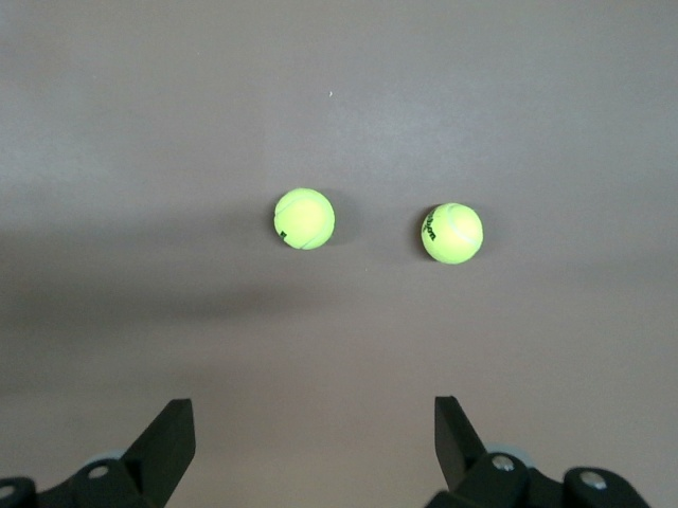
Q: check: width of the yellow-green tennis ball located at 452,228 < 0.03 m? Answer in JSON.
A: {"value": false}
